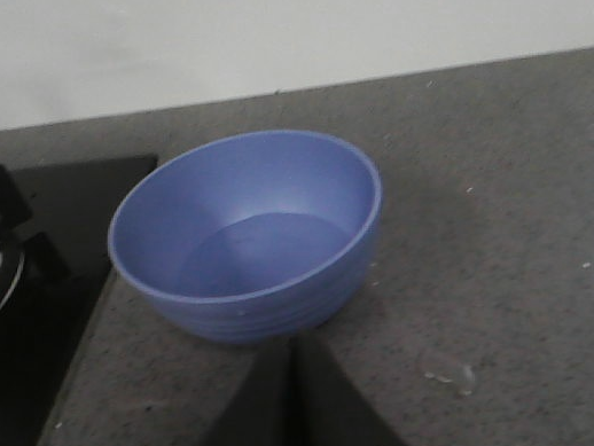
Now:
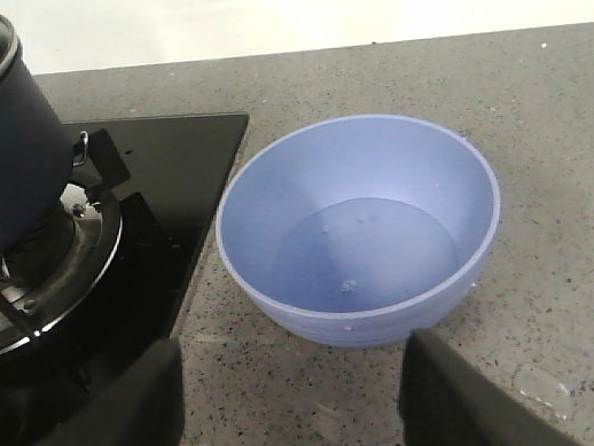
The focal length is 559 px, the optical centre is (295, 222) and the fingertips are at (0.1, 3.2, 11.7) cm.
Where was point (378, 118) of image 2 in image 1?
[271, 134]
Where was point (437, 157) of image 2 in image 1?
[326, 164]
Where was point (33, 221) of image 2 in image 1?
out of view
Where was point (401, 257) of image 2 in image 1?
[299, 255]
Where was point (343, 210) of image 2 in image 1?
[247, 224]
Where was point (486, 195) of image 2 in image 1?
[367, 184]
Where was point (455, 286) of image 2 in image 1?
[342, 263]
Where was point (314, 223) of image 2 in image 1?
[220, 238]
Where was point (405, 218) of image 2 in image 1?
[305, 226]
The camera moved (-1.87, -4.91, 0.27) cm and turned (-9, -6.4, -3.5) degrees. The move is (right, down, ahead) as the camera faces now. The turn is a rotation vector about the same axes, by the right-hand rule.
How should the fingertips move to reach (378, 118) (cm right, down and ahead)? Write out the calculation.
In image 1: (271, 134)
Lens distortion: small
With the camera's turn undone = (271, 134) rotated by (9, 6.4, 3.5) degrees = (342, 41)
Parallax in y = 41 − 118 = -77 px
Pixels from centre = 41 − 222 = -181 px
Depth = (focal length × move down − pixels from centre × move ahead) ÷ parallax = (559 × (-4.91) − (-181) × 0.27) ÷ (-77) = (-2744.69 − (-48.87)) ÷ (-77) = -2695.82 ÷ (-77) = 35.0 cm
Right of the camera = (x − centre x) × depth ÷ focal length = (378 − 295) × 35.0 ÷ 559 = 5.2 cm
Down from the camera = (y − centre y) × depth ÷ focal length = (118 − 222) × 35.0 ÷ 559 = -6.5 cm
Offset = (right, down, depth) − fingertips = (5.2, -6.5, 35.0) − (0.1, 3.2, 11.7) = (5.1, -9.7, 23.3) cm
Between the fingers? no
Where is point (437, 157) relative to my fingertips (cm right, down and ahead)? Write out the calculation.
In image 1: (326, 164)
Lens distortion: small
With the camera's turn undone = (326, 164) rotated by (9, 6.4, 3.5) degrees = (398, 76)
Parallax in y = 76 − 157 = -81 px
Pixels from centre = 76 − 222 = -146 px
Depth = (focal length × move down − pixels from centre × move ahead) ÷ parallax = (559 × (-4.91) − (-146) × 0.27) ÷ (-81) = (-2744.69 − (-39.42)) ÷ (-81) = -2705.27 ÷ (-81) = 33.4 cm
Right of the camera = (x − centre x) × depth ÷ focal length = (437 − 295) × 33.4 ÷ 559 = 8.5 cm
Down from the camera = (y − centre y) × depth ÷ focal length = (157 − 222) × 33.4 ÷ 559 = -3.9 cm
Offset = (right, down, depth) − fingertips = (8.5, -3.9, 33.4) − (0.1, 3.2, 11.7) = (8.4, -7.1, 21.7) cm
Between the fingers? no
